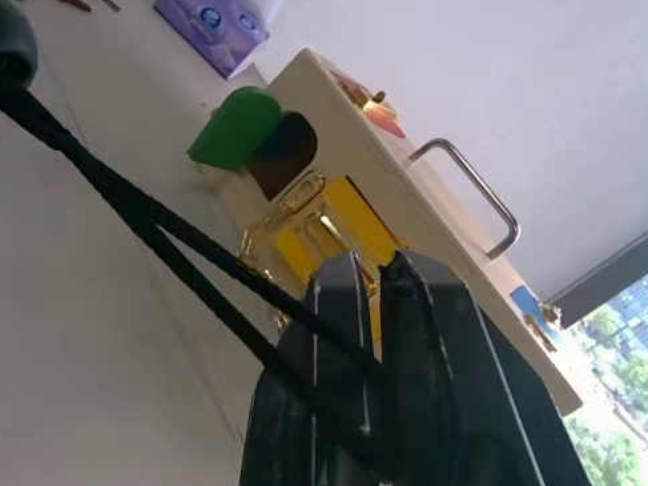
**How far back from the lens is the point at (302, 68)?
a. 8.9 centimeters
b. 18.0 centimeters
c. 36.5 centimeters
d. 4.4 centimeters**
c

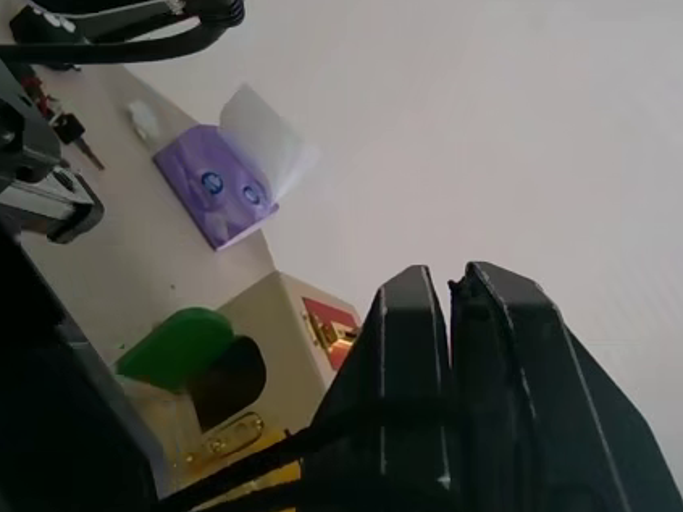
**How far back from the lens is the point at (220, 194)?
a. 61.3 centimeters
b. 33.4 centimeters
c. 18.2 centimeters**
a

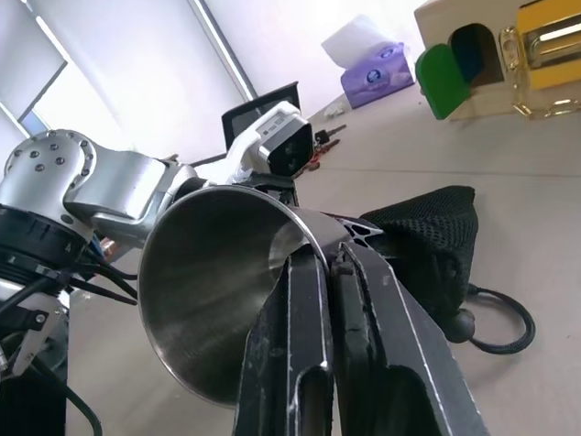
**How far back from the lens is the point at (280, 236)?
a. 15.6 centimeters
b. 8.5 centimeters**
a

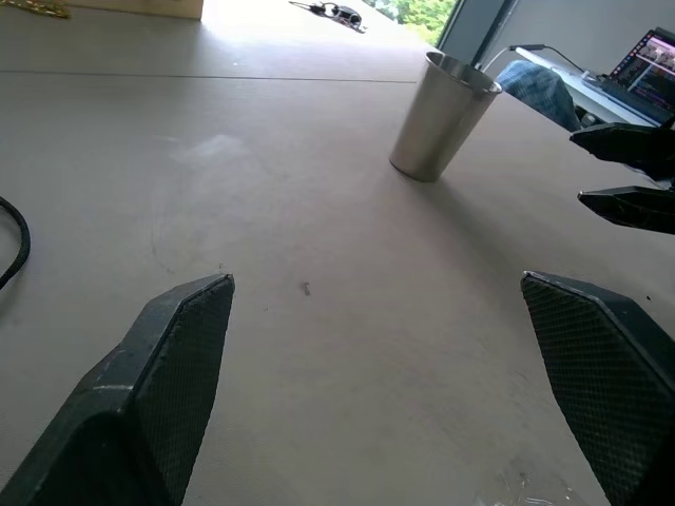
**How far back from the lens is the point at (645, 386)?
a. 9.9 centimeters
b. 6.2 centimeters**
b

